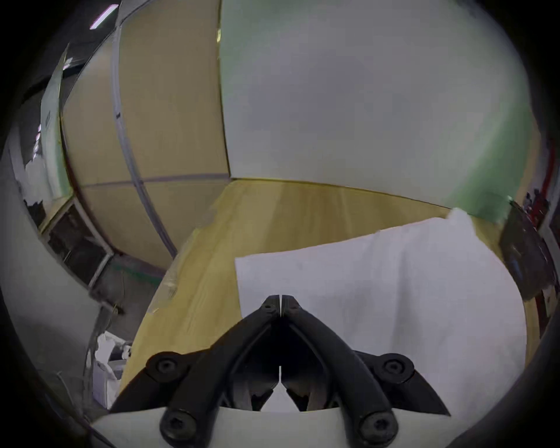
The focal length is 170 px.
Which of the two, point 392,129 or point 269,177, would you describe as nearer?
point 392,129

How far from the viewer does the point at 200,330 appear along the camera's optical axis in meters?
0.149

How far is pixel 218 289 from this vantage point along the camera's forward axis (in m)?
0.190

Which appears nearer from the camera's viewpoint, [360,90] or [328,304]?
[328,304]

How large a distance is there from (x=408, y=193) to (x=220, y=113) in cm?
49.0

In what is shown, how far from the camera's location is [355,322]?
155 millimetres

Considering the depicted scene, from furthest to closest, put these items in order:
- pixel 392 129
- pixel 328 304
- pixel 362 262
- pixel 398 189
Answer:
pixel 398 189
pixel 392 129
pixel 362 262
pixel 328 304

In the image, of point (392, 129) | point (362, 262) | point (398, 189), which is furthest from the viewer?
point (398, 189)

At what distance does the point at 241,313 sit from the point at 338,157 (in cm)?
33.9

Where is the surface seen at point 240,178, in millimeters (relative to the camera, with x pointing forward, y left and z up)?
(396, 99, 114)

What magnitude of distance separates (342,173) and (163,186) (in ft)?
1.799

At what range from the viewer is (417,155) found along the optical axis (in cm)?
27.2

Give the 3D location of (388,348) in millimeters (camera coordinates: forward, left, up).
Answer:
(125, -119, -136)

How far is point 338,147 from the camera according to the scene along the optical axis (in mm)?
314

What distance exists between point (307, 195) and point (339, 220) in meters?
0.089

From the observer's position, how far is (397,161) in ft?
0.974

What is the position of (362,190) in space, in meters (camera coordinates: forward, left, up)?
(0.356, -0.194, 0.082)

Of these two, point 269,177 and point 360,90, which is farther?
point 269,177

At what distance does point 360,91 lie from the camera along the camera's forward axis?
0.225 meters

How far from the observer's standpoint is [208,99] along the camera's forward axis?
10.91 inches

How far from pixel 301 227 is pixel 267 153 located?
194 mm

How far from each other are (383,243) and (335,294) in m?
0.127

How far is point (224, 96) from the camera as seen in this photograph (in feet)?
0.894
